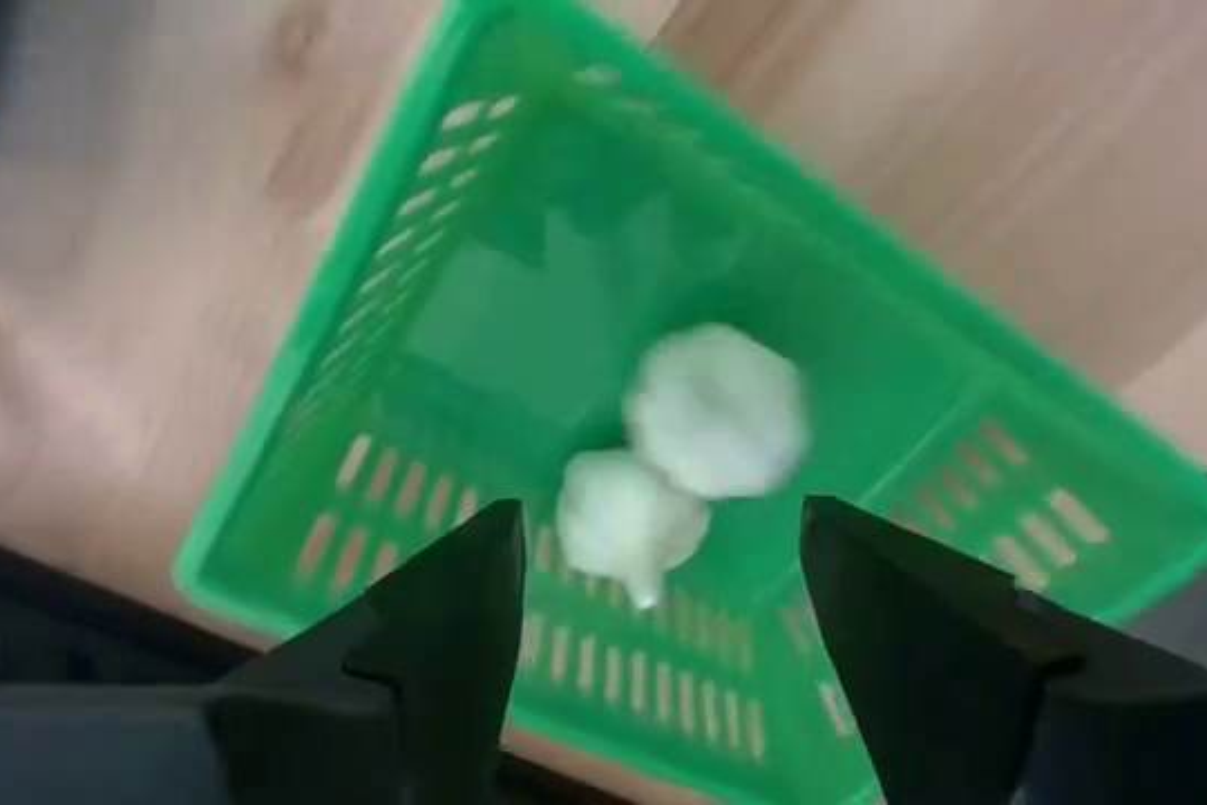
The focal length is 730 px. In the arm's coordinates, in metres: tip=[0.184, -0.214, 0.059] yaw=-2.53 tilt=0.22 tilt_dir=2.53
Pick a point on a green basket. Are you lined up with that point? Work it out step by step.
Green basket: pixel (582, 220)
Spot straight below the gripper: (623, 381)
Gap right in the picture ≈ -0.007 m
Gap up in the picture ≈ 0.030 m
Picture right, in the arm's axes = (cos(yaw), sin(yaw)) = (cos(-2.53), sin(-2.53)) = (-0.819, -0.574)
Picture up, in the arm's axes = (-sin(yaw), cos(yaw)) = (0.574, -0.819)
Move = gap right × picture right + gap up × picture up = -0.007 × (-0.819, -0.574) + 0.030 × (0.574, -0.819) = (0.023, -0.021) m
Goal = tip + move = (0.184, -0.214) + (0.023, -0.021) = (0.207, -0.235) m
Length of the move = √(0.023² + (-0.021)²) = 0.031 m
Lined up (within 0.02 m)? 0.031 ≥ 0.02, so no
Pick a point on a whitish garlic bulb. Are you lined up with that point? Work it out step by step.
Whitish garlic bulb: pixel (633, 526)
Spot straight below the gripper: (623, 381)
Gap right in the picture ≈ 0.002 m
Gap up in the picture ≈ -0.029 m
Picture right, in the arm's axes = (cos(yaw), sin(yaw)) = (cos(-2.53), sin(-2.53)) = (-0.819, -0.574)
Picture up, in the arm's axes = (-sin(yaw), cos(yaw)) = (0.574, -0.819)
Move = gap right × picture right + gap up × picture up = 0.002 × (-0.819, -0.574) + (-0.029) × (0.574, -0.819) = (-0.018, 0.023) m
Goal = tip + move = (0.184, -0.214) + (-0.018, 0.023) = (0.166, -0.191) m
Length of the move = √((-0.018)² + 0.023²) = 0.029 m
Lined up (within 0.02 m)? 0.029 ≥ 0.02, so no
